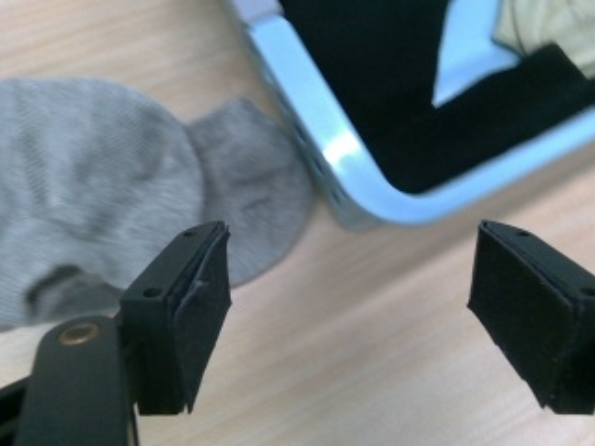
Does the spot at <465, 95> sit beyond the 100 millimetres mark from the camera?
yep
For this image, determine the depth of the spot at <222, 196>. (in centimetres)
16.7 centimetres
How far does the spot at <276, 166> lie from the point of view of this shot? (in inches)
6.3 inches
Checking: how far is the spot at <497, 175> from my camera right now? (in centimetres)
10.4 centimetres
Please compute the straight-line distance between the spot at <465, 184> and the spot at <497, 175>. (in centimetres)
1.0 centimetres
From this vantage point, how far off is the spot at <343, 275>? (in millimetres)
180 millimetres
